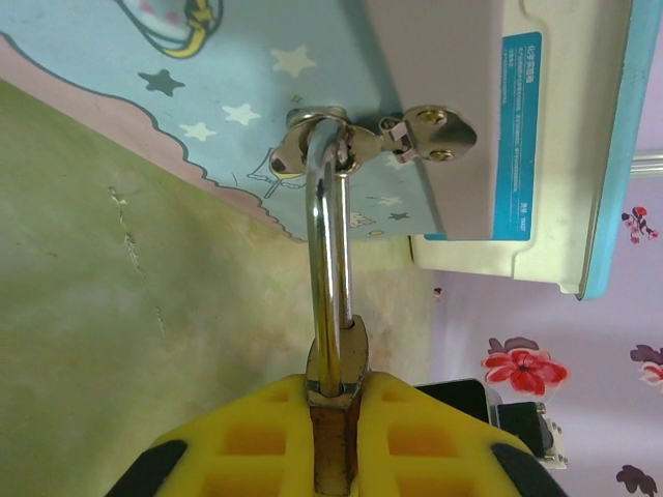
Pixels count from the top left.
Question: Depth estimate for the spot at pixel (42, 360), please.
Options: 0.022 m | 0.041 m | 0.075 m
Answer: 0.075 m

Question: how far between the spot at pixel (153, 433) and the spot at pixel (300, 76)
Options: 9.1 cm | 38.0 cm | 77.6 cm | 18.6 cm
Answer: 9.1 cm

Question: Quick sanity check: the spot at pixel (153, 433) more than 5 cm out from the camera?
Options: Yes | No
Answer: Yes

